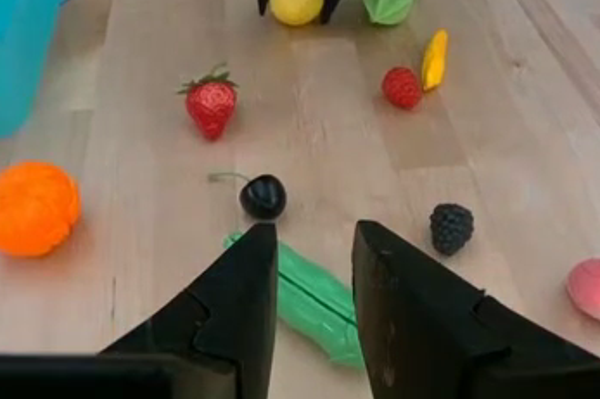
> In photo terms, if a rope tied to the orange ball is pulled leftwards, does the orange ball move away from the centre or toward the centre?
away from the centre
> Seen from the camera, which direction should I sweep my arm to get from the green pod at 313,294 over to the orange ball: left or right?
left
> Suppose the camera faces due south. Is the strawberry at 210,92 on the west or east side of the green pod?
east
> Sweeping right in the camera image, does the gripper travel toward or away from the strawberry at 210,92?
away from
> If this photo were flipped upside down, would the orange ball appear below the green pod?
yes
